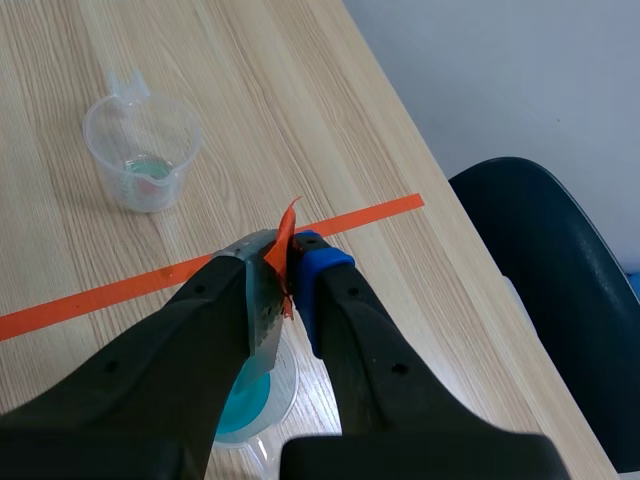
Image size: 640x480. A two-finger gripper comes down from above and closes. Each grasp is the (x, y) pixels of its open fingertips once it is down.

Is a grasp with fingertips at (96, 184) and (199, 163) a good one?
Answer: Yes

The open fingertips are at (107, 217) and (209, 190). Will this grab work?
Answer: No

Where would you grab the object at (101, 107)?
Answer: [[77, 164], [114, 152]]

